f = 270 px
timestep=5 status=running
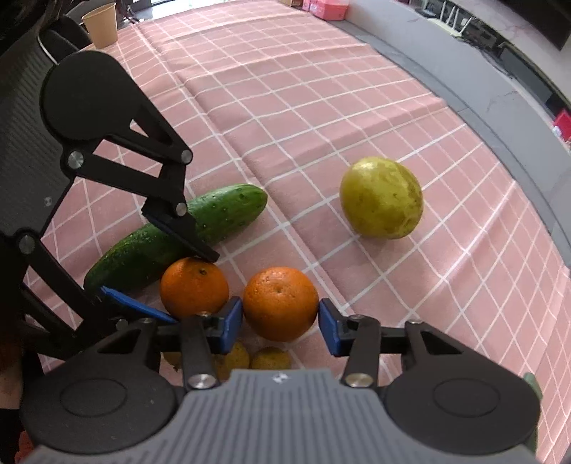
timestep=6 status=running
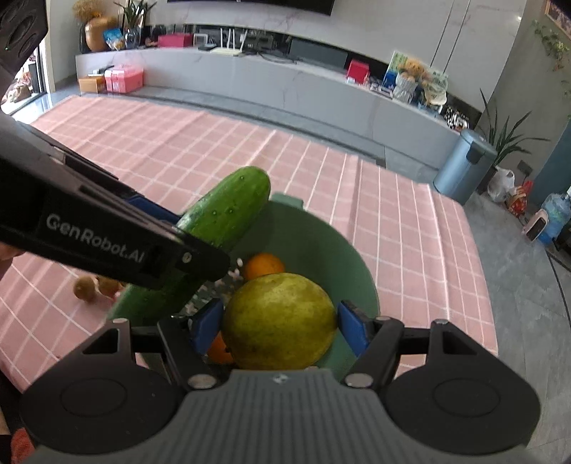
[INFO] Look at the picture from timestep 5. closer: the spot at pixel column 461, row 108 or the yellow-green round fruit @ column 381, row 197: The yellow-green round fruit @ column 381, row 197.
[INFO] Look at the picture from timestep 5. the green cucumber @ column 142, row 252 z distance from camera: 16 cm.
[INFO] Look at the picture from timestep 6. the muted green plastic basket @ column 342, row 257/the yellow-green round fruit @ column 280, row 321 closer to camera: The yellow-green round fruit.
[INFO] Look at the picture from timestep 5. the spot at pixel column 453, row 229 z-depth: 23 cm.
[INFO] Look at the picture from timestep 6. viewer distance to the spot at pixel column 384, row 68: 143 cm.
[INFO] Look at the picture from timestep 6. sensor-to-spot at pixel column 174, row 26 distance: 151 cm.
